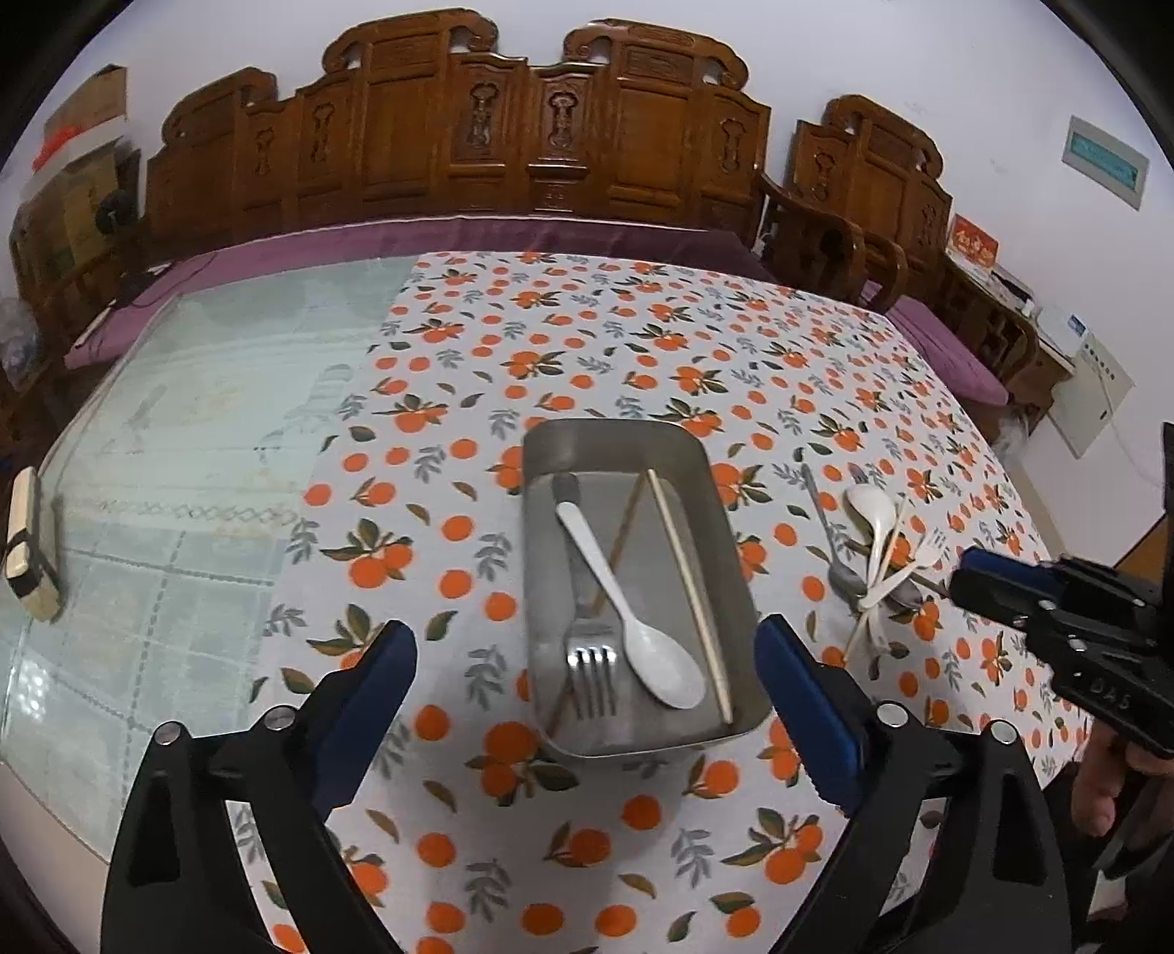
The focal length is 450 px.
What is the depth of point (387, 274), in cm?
52.7
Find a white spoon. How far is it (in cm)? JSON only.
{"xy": [639, 624], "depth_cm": 26.2}
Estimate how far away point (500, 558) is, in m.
0.288
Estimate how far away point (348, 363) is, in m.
0.404
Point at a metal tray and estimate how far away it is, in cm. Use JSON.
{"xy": [610, 434], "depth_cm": 31.2}
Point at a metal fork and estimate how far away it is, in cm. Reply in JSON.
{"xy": [588, 654], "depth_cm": 24.1}
